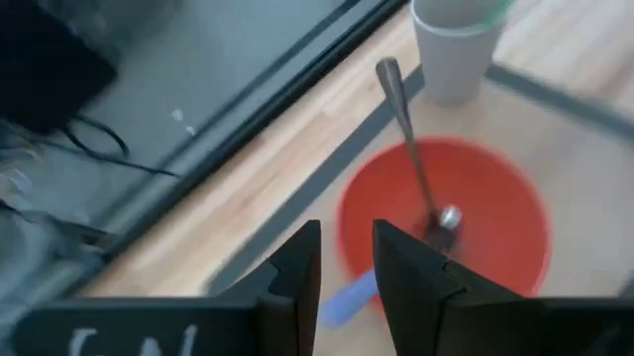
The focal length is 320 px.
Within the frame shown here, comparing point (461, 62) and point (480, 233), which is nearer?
point (480, 233)

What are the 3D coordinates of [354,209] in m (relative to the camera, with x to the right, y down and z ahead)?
(0.029, 0.024, 0.270)

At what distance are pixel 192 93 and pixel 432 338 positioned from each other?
2.051m

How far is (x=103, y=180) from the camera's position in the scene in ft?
5.881

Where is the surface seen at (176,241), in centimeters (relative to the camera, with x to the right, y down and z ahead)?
(-17.2, 7.3, 38.4)

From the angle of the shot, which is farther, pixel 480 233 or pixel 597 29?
pixel 597 29

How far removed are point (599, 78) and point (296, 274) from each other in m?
0.398

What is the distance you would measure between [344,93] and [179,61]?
2.003 m

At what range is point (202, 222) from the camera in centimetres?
38.5

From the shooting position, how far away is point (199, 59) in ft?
6.544

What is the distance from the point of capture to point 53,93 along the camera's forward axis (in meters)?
1.874

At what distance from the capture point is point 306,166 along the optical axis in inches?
14.77

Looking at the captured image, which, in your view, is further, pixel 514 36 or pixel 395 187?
pixel 514 36

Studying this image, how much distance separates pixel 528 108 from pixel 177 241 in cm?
41.6

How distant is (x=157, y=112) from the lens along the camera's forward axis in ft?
6.270

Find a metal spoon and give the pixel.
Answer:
[402, 109]

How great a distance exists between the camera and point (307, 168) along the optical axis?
37.3cm

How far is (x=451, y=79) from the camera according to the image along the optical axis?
0.327 meters
